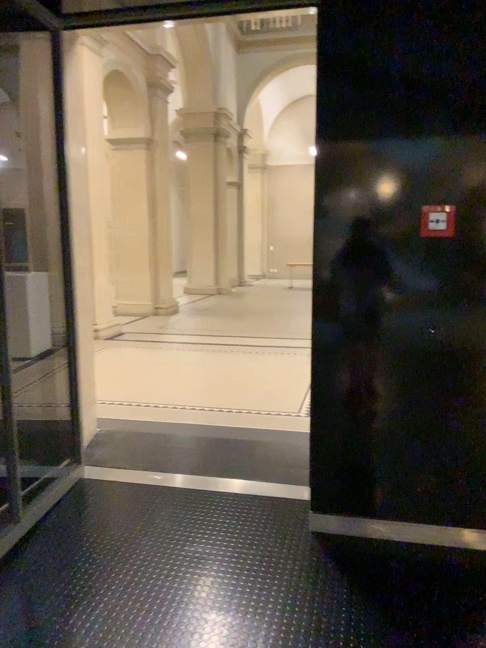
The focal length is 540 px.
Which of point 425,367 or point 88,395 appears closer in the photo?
point 425,367

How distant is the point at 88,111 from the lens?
3559mm

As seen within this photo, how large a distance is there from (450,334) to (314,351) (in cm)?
59

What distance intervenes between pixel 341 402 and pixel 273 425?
165 centimetres

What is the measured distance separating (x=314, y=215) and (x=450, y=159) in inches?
23.6

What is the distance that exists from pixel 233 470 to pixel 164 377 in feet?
6.18

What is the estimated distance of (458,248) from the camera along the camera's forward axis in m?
2.26

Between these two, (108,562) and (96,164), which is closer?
(108,562)

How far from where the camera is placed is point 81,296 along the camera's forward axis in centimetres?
363

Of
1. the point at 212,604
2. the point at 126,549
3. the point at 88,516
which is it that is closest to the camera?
the point at 212,604

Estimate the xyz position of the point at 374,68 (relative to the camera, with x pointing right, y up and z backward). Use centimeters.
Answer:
(54, 106, -224)

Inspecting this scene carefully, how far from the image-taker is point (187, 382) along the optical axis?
485 centimetres

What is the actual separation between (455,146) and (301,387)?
291 centimetres

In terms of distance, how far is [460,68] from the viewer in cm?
217

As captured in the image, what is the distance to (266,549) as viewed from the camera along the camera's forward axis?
2.44m

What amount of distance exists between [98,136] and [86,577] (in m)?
2.77

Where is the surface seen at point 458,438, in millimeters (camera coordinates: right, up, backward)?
(948, -513, -2381)

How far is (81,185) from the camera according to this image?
3.56m

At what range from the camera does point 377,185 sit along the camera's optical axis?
7.56 ft

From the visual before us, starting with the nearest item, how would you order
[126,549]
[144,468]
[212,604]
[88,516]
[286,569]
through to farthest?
1. [212,604]
2. [286,569]
3. [126,549]
4. [88,516]
5. [144,468]

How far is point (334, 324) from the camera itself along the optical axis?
242 cm

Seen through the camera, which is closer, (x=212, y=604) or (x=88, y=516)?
(x=212, y=604)

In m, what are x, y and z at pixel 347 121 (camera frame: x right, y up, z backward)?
(0.44, 0.85, -2.29)
